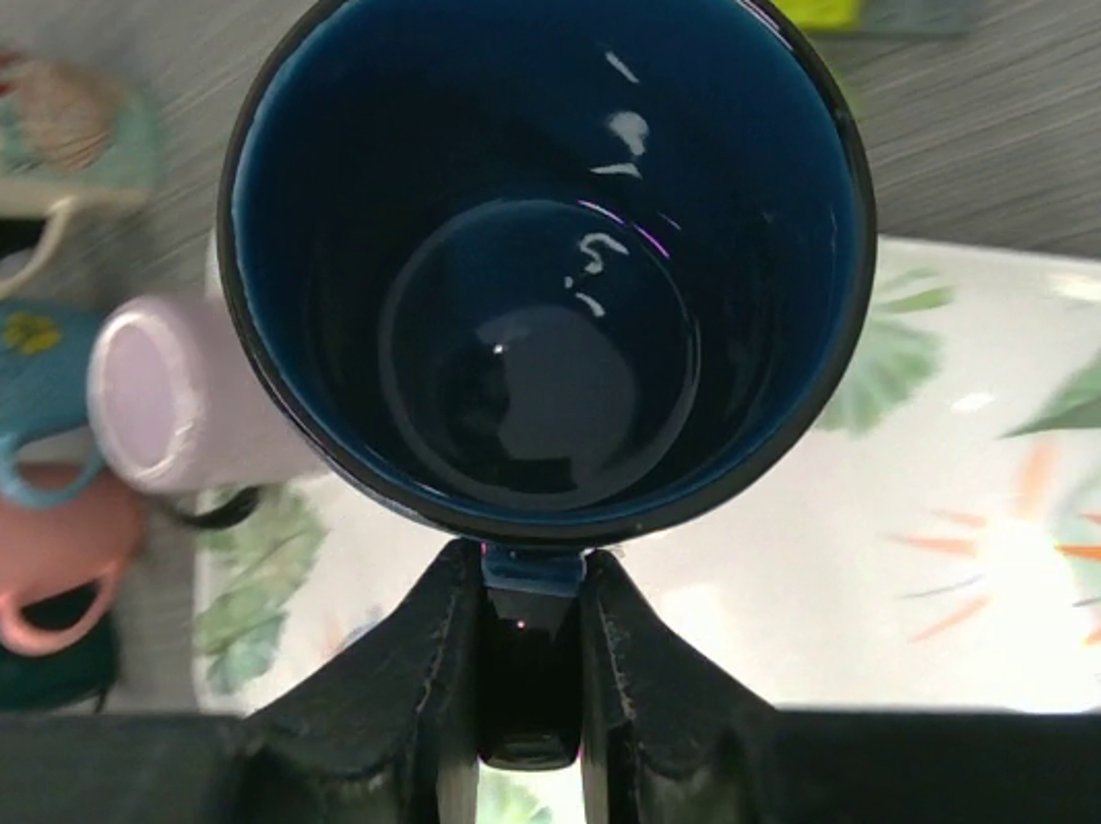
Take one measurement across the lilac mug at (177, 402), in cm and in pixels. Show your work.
True size ≈ 8.5 cm
Opposite edges: (120, 311), (230, 485)
Apparent size = √((230 - 120)² + (485 - 311)²) = 206 px
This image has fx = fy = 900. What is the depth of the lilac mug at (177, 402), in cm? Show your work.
Depth = focal length · true size / apparent size = 900 · 8.5 / 206 = 37.1 cm
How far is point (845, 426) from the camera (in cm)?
29.8
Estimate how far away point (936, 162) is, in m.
0.277
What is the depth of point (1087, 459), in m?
0.262
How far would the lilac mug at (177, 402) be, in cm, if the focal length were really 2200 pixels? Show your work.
Depth = focal length · true size / apparent size = 2200 · 8.5 / 206 = 90.8 cm
